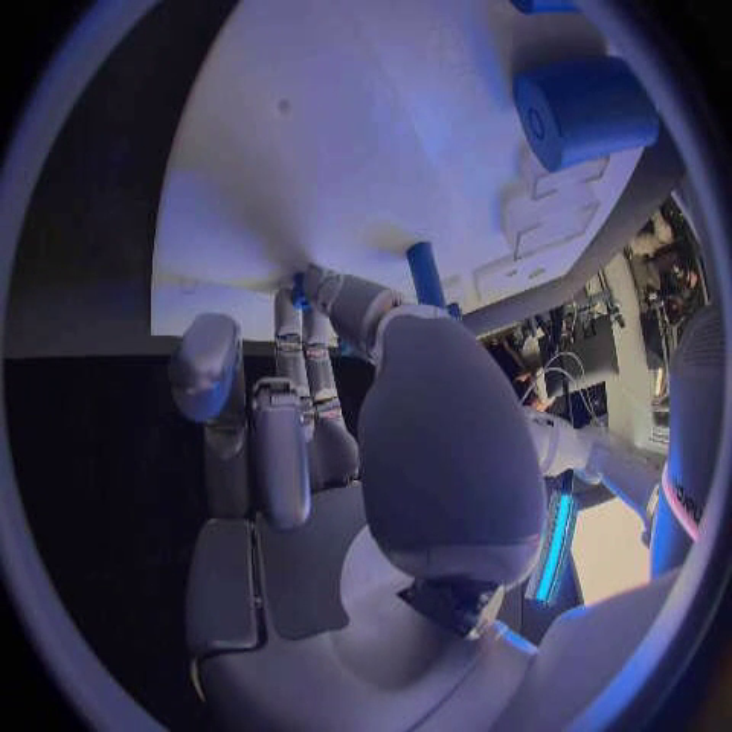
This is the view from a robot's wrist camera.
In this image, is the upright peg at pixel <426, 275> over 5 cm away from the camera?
Yes.
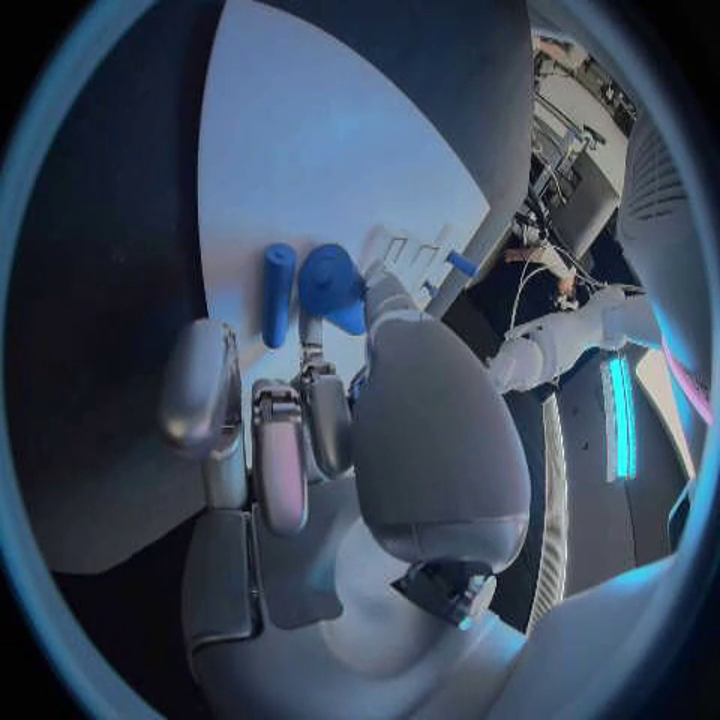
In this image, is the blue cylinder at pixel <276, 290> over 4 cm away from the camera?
Yes.
